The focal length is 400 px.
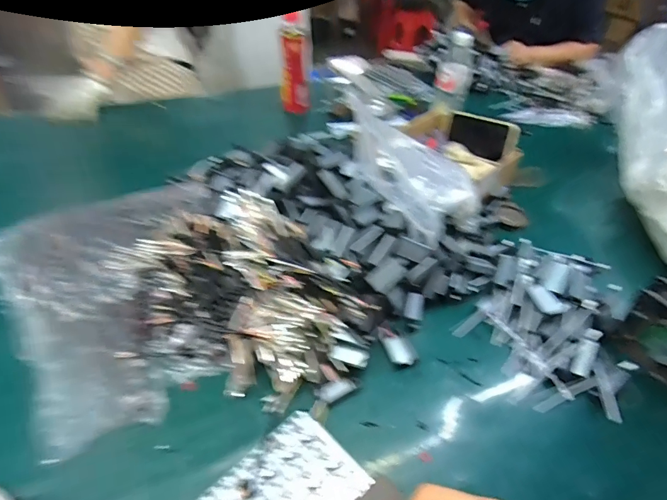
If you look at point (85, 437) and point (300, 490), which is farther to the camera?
point (85, 437)

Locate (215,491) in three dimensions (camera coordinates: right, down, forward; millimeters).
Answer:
(-113, 236, 408)

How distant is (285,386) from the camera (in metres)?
0.492

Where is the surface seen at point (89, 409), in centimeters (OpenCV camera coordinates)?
(-27.2, 18.0, 48.6)

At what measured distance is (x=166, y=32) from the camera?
1215 millimetres

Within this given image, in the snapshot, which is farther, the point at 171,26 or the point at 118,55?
the point at 171,26

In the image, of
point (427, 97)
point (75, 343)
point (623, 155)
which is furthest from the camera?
point (427, 97)

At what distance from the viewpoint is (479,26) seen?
4.631 feet

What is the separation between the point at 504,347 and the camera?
21.49 inches

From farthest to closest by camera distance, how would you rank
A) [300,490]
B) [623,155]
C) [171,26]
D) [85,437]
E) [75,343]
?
[171,26] → [623,155] → [75,343] → [85,437] → [300,490]

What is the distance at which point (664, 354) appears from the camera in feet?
1.583

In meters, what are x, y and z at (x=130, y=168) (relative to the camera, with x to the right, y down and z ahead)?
(-0.645, -0.263, 1.375)

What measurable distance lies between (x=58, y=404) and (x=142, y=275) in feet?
0.546

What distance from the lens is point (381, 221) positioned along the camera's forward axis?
602mm

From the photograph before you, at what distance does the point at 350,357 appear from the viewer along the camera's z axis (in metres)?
0.512

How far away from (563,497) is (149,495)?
17.58 inches

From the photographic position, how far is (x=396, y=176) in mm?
566

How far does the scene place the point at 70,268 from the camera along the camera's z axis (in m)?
0.549

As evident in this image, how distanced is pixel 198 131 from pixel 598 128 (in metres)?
1.209

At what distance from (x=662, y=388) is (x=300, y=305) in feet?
1.594

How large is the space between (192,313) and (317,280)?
0.541 feet

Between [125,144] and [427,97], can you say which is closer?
[427,97]

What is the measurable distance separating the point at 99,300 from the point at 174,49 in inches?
39.14
